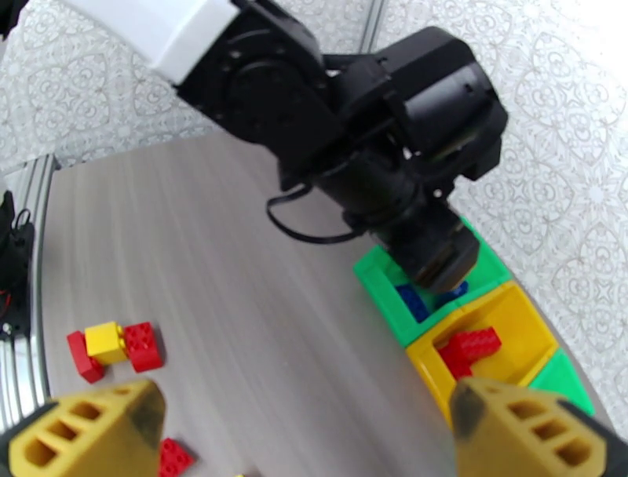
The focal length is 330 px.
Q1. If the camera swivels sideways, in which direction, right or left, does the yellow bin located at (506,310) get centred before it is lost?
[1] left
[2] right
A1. [2] right

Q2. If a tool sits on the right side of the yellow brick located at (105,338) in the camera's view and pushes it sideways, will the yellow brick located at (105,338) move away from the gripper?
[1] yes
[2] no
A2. [1] yes

